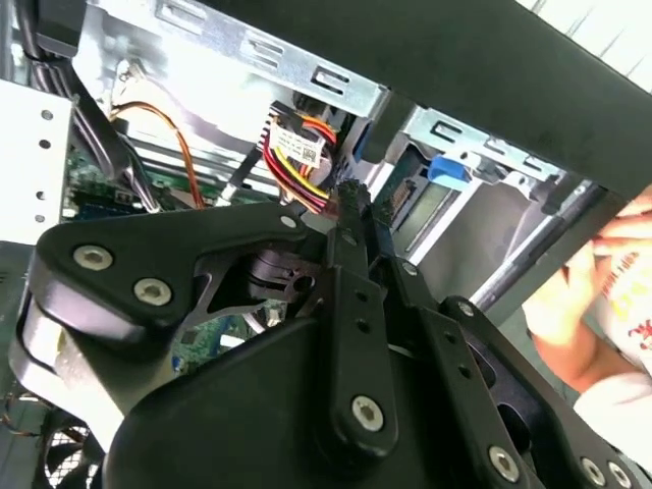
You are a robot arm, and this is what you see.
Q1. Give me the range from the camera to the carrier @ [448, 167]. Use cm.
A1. 16.6 cm

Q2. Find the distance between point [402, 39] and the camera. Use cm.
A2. 11.4 cm

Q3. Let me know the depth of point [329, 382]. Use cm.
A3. 6.6 cm

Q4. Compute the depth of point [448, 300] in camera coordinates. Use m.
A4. 0.118 m

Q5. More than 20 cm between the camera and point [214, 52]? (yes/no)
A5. no

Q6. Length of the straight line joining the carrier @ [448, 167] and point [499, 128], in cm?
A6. 2.9 cm

